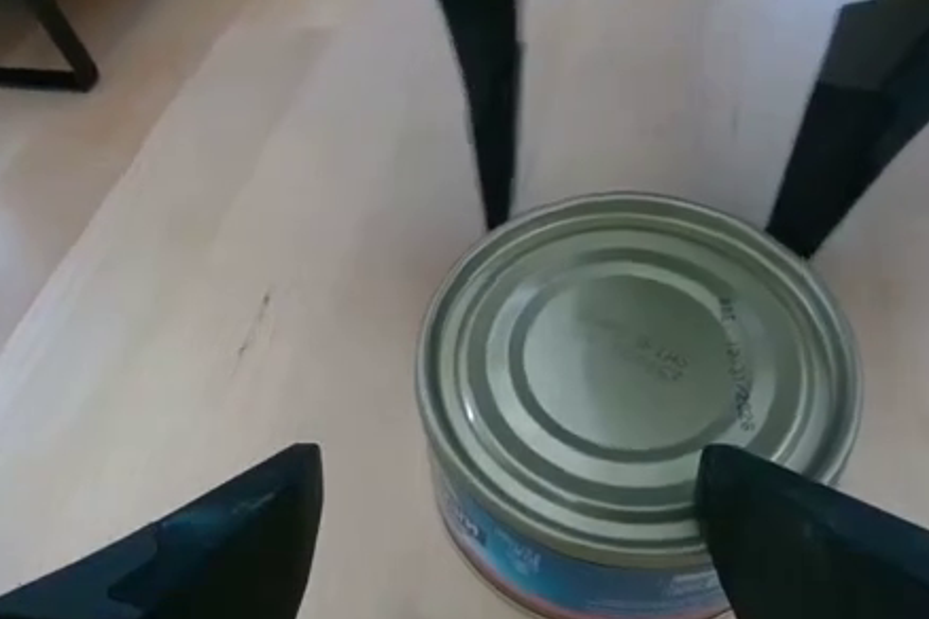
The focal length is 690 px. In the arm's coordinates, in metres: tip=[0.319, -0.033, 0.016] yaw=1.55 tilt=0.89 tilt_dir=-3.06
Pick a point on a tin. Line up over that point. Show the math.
Tin: at (641, 399)
Spot straight below the gripper: (498, 485)
Offset right in the image ≈ 0.025 m
Offset up in the image ≈ 0.014 m
Image right, in the arm's axes = (cos(yaw), sin(yaw)) = (cos(1.55), sin(1.55)) = (0.021, 1.000)
Image up, in the arm's axes = (-sin(yaw), cos(yaw)) = (-1.000, 0.021)
Move = offset right × image right + offset up × image up = 0.025 × (0.021, 1.000) + 0.014 × (-1.000, 0.021) = (-0.013, 0.025) m
Target = tip + move = (0.319, -0.033) + (-0.013, 0.025) = (0.306, -0.008) m
Length of the move = √((-0.013)² + 0.025²) = 0.028 m
Already lined up (within 0.02 m)? 0.028 ≥ 0.02, so no
